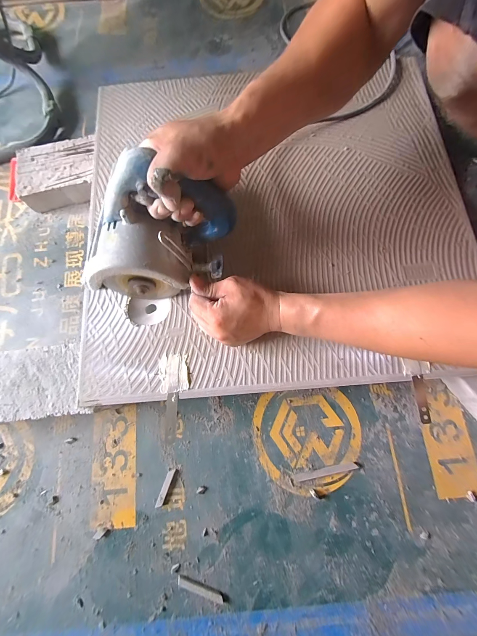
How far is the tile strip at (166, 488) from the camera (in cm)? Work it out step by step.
Edge pixels: (174, 468), (157, 508)
True size ~ 6.4 cm
Size in the image = sqrt((174 - 157)**2 + (508 - 468)**2) = 43 px
Focal length ~ 260 px
Depth = focal length * true size / size in the image = 260 * 6.4 / 43 = 38.7 cm
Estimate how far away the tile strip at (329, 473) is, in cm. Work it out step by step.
Edge pixels: (292, 479), (359, 464)
True size ~ 9.9 cm
Size in the image = sqrt((359 - 292)**2 + (479 - 464)**2) = 69 px
Depth = focal length * true size / size in the image = 260 * 9.9 / 69 = 37.3 cm
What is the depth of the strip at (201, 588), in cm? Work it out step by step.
Edge pixels: (177, 579), (224, 601)
True size ~ 6.8 cm
Size in the image = sqrt((224 - 177)**2 + (601 - 579)**2) = 52 px
Depth = focal length * true size / size in the image = 260 * 6.8 / 52 = 34.0 cm
